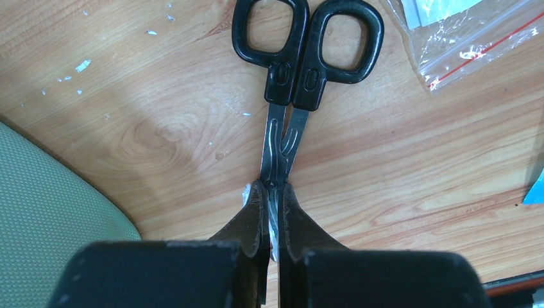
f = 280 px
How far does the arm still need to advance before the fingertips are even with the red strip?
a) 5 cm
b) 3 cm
b
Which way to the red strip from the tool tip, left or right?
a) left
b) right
b
